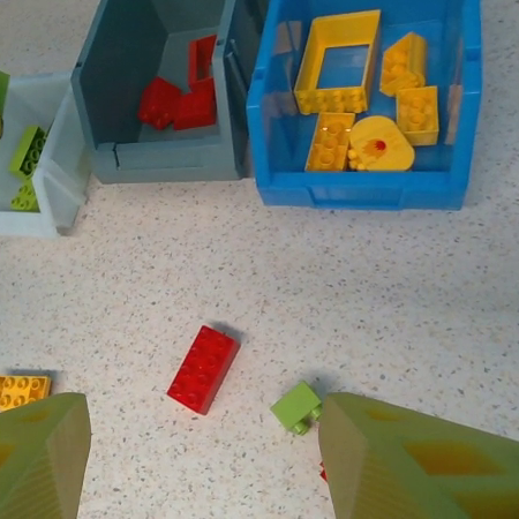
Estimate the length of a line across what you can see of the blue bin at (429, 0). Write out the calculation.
Real size: about 15.0 cm
Edges: (250, 87), (480, 87)
Size in the image = 480 - 250 = 230 px
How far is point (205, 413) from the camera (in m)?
0.357
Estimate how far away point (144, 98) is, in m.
0.493
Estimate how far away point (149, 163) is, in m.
0.431
